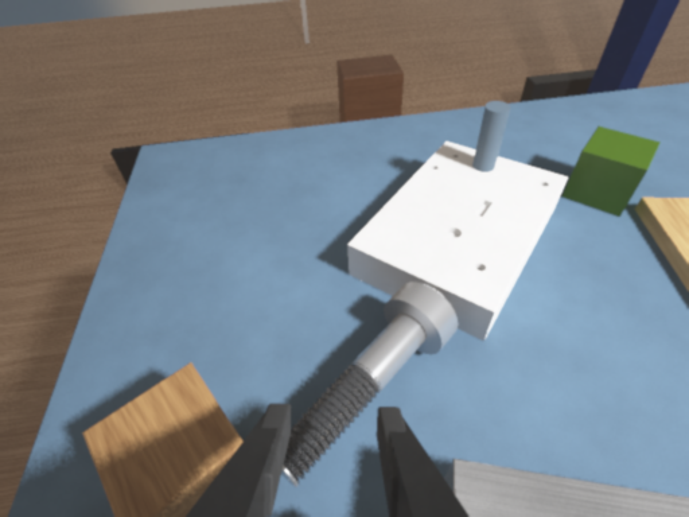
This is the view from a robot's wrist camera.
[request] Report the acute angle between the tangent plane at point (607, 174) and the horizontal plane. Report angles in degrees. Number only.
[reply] 90
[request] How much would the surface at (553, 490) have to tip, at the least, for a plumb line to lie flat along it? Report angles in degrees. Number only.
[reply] 90
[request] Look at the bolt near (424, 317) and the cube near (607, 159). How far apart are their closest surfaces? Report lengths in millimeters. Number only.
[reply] 168
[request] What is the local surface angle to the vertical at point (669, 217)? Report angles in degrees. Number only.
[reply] 90
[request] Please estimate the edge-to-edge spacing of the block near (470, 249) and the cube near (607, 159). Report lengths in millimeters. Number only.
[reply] 16
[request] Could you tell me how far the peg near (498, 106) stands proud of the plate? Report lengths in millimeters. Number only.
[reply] 46
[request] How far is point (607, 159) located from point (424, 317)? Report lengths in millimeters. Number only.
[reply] 188
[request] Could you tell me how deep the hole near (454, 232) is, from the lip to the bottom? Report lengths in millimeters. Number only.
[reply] 5
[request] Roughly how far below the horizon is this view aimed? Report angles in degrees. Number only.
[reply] 47
